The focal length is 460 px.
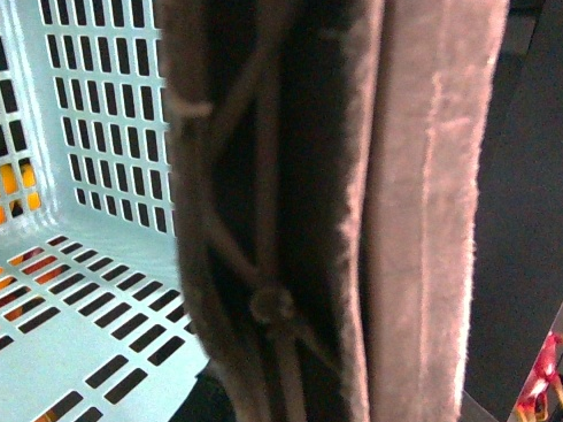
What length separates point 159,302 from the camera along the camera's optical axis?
0.913ft

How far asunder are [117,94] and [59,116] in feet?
0.185

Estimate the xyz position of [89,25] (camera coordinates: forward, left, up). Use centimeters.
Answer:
(27.2, 11.7, 11.2)

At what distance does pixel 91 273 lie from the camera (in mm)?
296

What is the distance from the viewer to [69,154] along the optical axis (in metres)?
0.321

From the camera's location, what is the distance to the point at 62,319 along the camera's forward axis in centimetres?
26.0

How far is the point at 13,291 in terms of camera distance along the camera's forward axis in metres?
0.280

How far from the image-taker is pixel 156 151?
0.289m

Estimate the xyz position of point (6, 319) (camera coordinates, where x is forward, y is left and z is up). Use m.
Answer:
(0.258, 0.159, -0.062)

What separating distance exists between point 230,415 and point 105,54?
0.863 ft

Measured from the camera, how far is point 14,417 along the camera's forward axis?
207 mm

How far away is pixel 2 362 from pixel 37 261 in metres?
0.090

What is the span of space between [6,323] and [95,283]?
5.4 centimetres

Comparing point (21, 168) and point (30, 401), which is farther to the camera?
point (21, 168)

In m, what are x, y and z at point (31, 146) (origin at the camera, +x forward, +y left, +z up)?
(0.314, 0.175, 0.045)

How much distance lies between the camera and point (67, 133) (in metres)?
0.315

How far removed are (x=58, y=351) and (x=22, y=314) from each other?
42mm

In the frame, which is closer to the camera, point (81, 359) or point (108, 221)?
point (81, 359)

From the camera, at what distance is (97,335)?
250 millimetres

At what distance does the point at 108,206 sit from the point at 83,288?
0.067 meters
